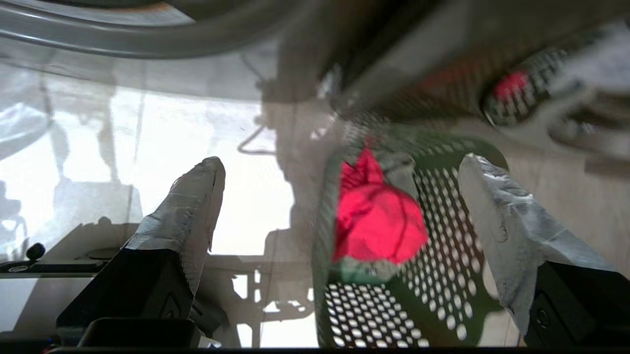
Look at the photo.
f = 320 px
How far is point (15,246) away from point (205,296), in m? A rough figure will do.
Around 0.40 metres

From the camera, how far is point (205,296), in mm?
Around 743 millimetres

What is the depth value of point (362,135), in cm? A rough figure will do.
Around 73 centimetres

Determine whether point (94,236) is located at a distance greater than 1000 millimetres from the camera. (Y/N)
N

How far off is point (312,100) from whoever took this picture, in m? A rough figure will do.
Around 0.73 metres

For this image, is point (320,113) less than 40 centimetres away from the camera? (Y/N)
N

